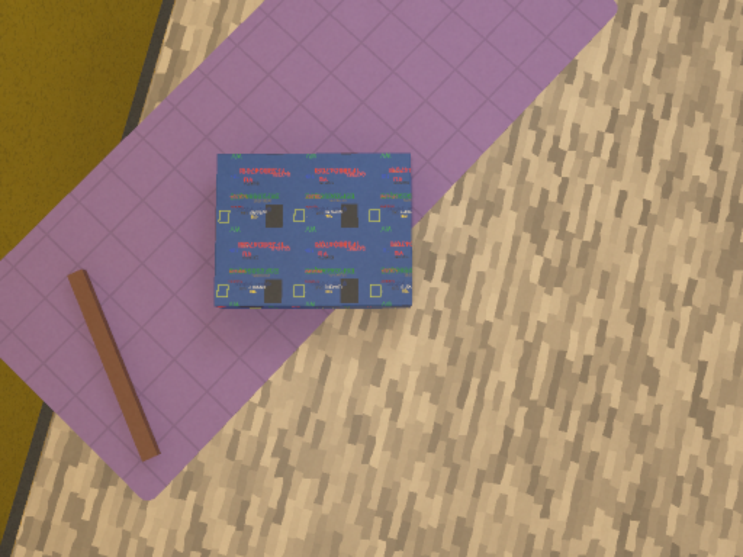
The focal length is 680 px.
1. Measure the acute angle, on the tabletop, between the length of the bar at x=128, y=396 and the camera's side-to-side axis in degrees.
66°
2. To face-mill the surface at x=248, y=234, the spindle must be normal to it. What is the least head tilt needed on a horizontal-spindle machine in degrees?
90°
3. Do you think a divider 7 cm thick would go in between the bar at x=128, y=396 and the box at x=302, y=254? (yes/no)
yes
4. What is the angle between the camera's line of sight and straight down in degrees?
6°
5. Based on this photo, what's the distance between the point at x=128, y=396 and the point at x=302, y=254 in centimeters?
21 cm
